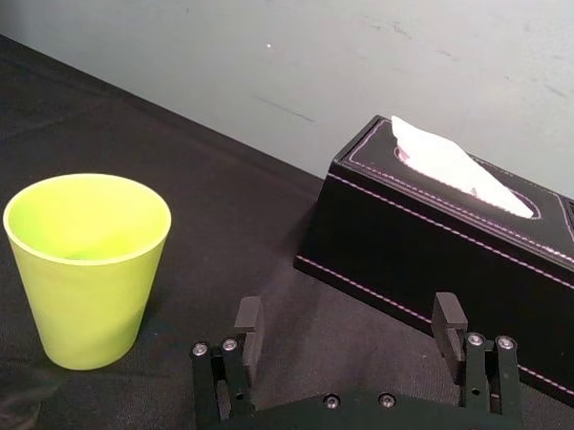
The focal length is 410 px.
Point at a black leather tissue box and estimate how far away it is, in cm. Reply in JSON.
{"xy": [475, 264], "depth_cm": 26.0}
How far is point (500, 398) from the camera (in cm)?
13.8
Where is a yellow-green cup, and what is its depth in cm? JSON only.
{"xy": [88, 264], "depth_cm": 15.4}
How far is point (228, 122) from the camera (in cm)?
74.7
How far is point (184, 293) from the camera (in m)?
0.263
